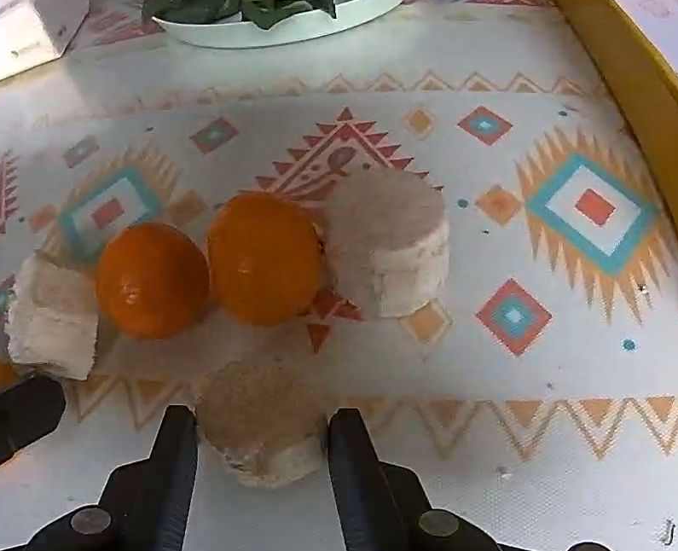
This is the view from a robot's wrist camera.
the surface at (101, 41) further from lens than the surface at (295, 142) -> yes
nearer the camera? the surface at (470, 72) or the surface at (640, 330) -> surface at (640, 330)
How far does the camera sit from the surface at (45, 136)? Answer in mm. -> 240
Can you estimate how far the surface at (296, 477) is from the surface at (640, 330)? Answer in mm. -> 106
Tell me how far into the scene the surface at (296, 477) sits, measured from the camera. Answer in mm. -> 122
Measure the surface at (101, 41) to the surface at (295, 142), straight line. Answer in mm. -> 207
